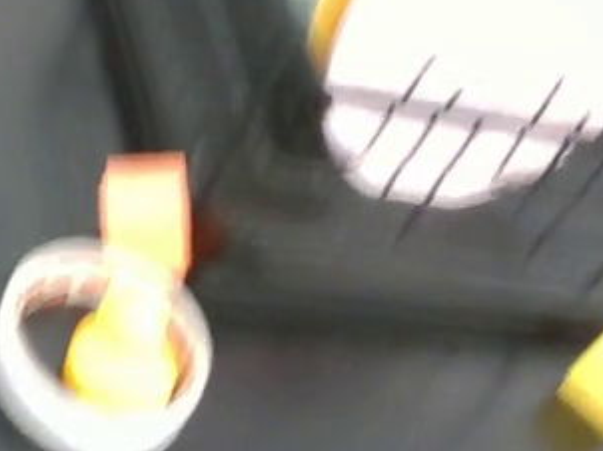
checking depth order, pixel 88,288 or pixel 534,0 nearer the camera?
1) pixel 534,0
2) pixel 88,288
2) pixel 88,288
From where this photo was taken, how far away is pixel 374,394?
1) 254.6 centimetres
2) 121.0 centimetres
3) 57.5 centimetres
3) 57.5 centimetres
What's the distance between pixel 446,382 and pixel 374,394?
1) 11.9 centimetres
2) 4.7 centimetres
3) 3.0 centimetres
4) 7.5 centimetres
2) 4.7 centimetres
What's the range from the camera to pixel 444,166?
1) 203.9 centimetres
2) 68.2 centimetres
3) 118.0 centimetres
2) 68.2 centimetres
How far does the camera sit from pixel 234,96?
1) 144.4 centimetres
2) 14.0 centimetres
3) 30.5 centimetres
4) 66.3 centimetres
4) 66.3 centimetres
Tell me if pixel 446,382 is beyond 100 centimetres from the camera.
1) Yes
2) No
2) No
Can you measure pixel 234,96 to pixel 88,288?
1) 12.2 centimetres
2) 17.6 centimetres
2) 17.6 centimetres
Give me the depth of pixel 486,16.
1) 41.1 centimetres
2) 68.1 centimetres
2) 68.1 centimetres
